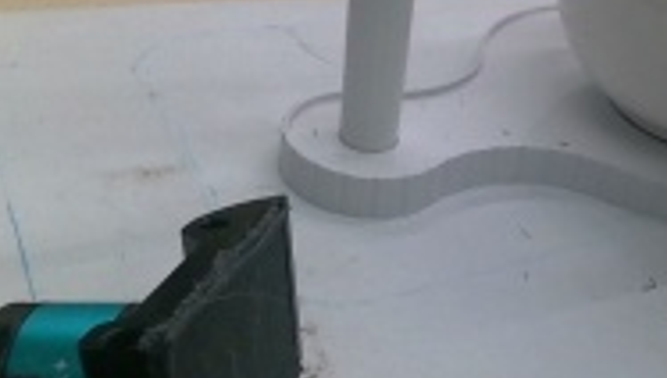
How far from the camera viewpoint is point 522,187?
27.9 centimetres

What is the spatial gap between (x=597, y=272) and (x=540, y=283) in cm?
2.2

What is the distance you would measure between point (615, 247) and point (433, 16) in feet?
0.580

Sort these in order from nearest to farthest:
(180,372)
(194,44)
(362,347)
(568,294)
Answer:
(180,372)
(362,347)
(568,294)
(194,44)

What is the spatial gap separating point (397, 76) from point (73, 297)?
0.115 m

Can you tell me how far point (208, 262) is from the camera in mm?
89

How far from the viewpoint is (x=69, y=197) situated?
0.259 meters

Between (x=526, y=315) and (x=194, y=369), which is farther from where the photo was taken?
(x=526, y=315)

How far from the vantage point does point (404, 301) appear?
22.7 centimetres

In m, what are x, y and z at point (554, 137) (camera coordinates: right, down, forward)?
(0.082, -0.020, 0.281)

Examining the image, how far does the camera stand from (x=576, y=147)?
27.6 centimetres

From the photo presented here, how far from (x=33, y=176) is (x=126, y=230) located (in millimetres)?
40

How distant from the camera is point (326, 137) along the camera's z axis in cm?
27.1

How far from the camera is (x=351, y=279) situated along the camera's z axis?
0.768 ft

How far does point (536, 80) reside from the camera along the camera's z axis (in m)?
0.320

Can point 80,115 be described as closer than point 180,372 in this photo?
No

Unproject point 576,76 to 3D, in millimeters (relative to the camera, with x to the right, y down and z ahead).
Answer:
(104, -49, 324)

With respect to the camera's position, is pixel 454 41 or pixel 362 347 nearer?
pixel 362 347

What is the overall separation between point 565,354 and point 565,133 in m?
0.102

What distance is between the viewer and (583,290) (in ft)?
0.770

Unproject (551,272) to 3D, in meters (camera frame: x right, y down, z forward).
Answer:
(0.070, 0.027, 0.240)

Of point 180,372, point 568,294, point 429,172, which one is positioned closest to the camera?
point 180,372
